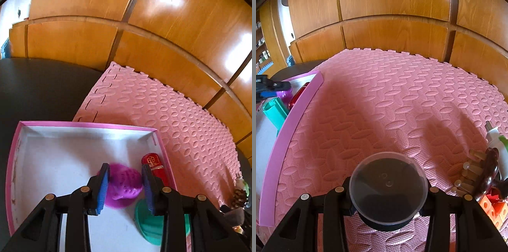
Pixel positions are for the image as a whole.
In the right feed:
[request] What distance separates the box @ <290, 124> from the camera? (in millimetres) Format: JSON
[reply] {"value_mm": 144}
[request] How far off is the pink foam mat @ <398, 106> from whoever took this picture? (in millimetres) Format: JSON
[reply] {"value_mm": 180}
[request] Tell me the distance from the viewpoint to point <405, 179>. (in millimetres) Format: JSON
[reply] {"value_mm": 74}
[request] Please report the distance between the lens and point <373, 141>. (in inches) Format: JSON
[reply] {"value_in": 5.8}
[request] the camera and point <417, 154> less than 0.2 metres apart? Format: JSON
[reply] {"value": true}
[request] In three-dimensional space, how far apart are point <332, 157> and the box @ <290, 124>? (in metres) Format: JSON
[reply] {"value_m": 0.092}
